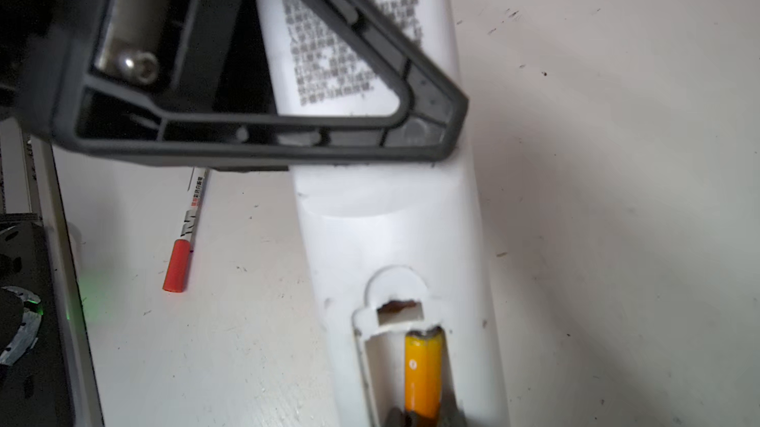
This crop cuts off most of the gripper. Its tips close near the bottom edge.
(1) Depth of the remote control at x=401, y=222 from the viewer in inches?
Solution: 3.3 inches
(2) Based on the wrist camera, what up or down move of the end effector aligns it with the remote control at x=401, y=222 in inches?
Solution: 2.0 inches up
